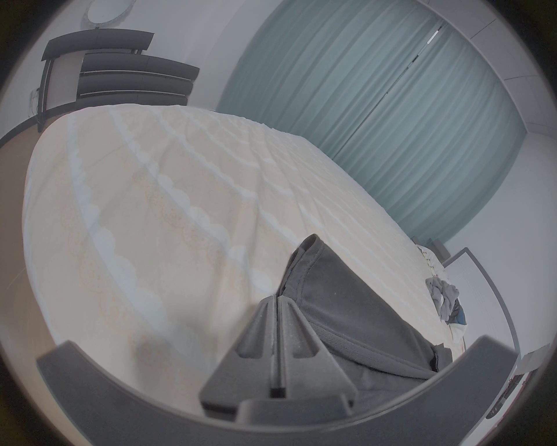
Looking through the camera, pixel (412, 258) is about 580 millimeters away.
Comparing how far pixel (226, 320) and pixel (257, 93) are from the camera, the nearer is pixel (226, 320).
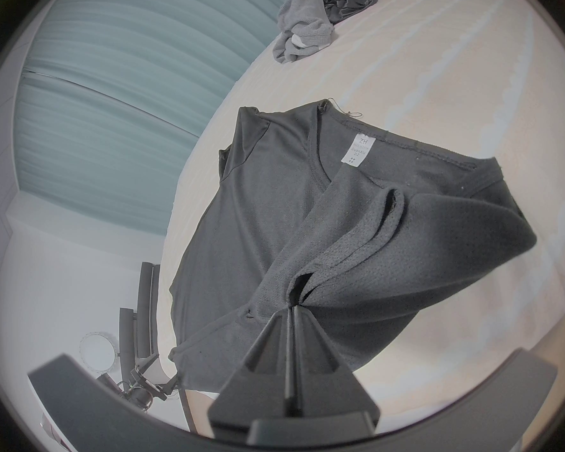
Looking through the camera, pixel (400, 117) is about 106 millimeters away.
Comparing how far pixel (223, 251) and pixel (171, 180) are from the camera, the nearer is pixel (223, 251).
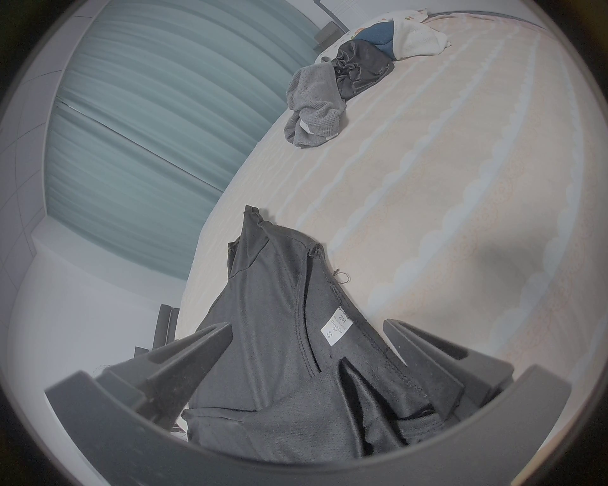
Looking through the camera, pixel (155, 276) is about 1794 millimeters away.
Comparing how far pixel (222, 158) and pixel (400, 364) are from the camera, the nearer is pixel (400, 364).
